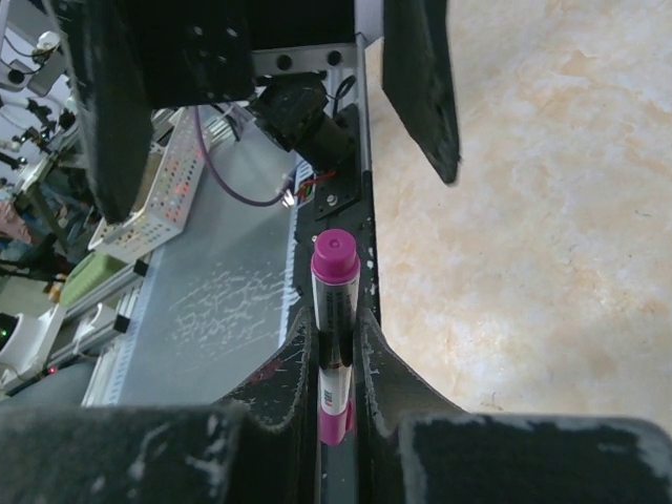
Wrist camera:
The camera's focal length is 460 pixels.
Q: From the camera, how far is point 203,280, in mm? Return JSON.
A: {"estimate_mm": 696}
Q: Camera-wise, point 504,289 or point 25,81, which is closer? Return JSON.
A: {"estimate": "point 504,289"}
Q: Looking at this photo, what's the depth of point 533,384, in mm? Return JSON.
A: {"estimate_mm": 305}
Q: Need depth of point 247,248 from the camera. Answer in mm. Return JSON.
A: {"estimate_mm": 655}
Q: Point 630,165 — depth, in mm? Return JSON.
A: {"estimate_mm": 338}
